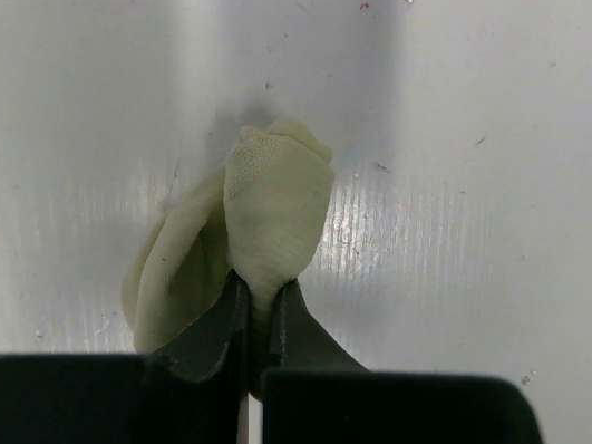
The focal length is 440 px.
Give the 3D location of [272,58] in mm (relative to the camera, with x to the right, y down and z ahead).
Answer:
(-8, -55, 148)

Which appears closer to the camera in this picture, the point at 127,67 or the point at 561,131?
the point at 127,67

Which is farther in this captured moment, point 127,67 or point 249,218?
point 127,67

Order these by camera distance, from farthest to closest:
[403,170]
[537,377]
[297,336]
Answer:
[537,377] → [403,170] → [297,336]

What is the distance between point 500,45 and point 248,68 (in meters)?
0.092

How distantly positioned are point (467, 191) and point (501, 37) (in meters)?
0.056

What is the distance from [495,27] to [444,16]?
20 millimetres

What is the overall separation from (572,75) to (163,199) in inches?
6.24

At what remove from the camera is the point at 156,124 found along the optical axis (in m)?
0.146

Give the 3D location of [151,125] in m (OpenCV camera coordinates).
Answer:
(-0.049, -0.032, 0.146)

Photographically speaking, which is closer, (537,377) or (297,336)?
(297,336)

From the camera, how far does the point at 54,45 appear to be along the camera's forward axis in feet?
0.450

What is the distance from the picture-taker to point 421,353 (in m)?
0.176

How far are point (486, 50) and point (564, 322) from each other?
0.382ft

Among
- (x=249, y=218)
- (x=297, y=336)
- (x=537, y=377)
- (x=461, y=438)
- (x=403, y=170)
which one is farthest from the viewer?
(x=537, y=377)

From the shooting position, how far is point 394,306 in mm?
170

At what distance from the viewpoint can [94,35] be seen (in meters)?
0.138

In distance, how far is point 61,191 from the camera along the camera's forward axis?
0.144 m

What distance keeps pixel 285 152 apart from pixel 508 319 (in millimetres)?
123

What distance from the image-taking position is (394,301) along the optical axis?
170 mm

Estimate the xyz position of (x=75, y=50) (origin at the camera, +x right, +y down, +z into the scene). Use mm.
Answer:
(-71, -55, 138)

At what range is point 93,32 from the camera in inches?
5.44

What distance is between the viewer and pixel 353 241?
0.164 meters
